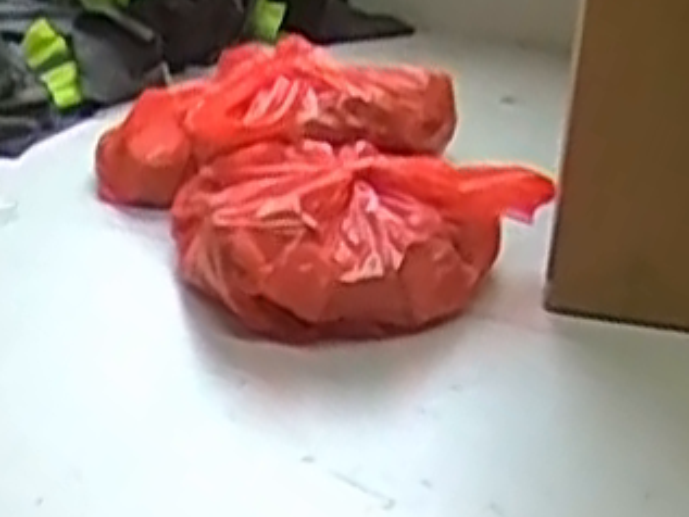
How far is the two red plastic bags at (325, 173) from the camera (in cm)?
100.4
